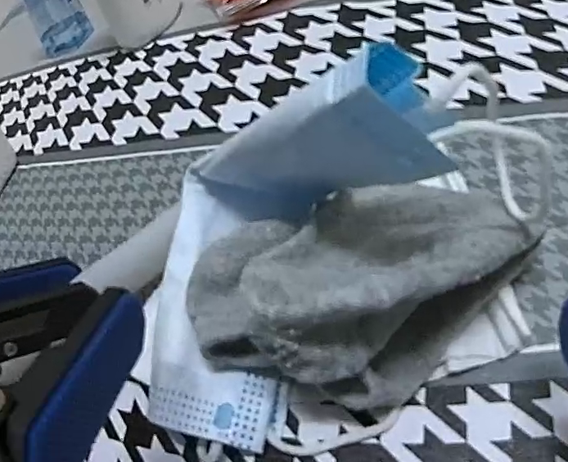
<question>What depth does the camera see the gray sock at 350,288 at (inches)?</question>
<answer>5 inches</answer>
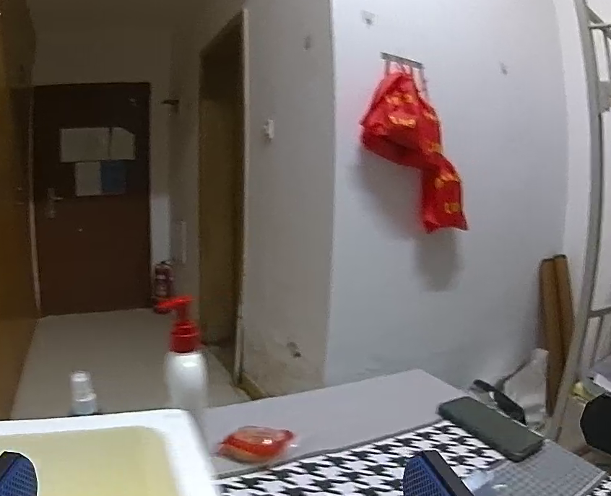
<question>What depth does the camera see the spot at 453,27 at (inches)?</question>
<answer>68 inches</answer>
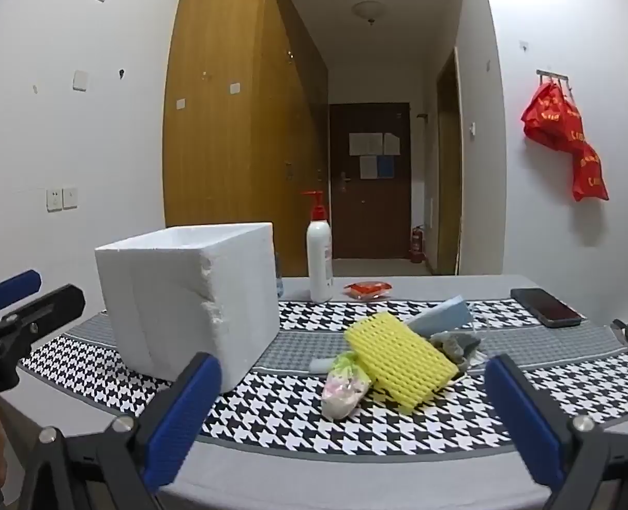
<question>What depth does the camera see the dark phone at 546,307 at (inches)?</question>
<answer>17 inches</answer>
